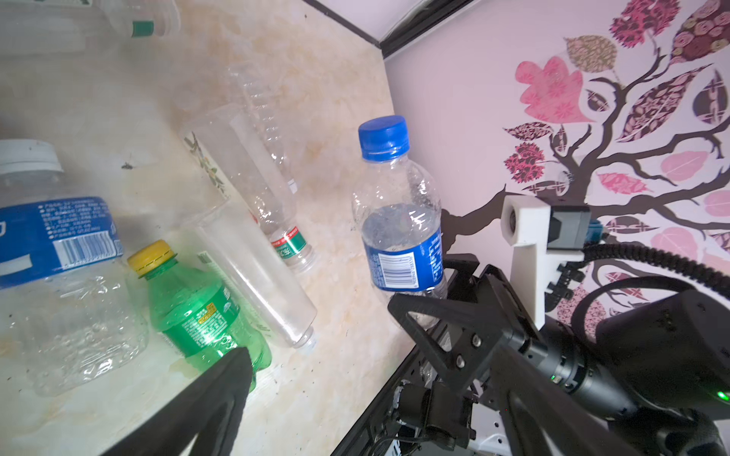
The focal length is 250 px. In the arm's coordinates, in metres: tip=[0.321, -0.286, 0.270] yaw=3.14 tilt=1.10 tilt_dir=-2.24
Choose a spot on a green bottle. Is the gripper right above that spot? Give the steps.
Green bottle: pixel (198, 308)
Where the gripper would land: (180, 331)
Offset right in the image ≈ 0.009 m
Offset up in the image ≈ 0.017 m
Image right, in the arm's axes = (cos(yaw), sin(yaw)) = (cos(3.14), sin(3.14)) = (-1.000, 0.002)
Image up, in the arm's axes = (-sin(yaw), cos(yaw)) = (-0.002, -1.000)
Move = offset right × image right + offset up × image up = 0.009 × (-1.000, 0.002) + 0.017 × (-0.002, -1.000) = (-0.009, -0.017) m
Goal = tip + move = (0.321, -0.286) + (-0.009, -0.017) = (0.312, -0.303) m
Length of the move = √((-0.009)² + (-0.017)²) = 0.019 m
Lined up (within 0.02 m)? 0.019 < 0.02, so yes
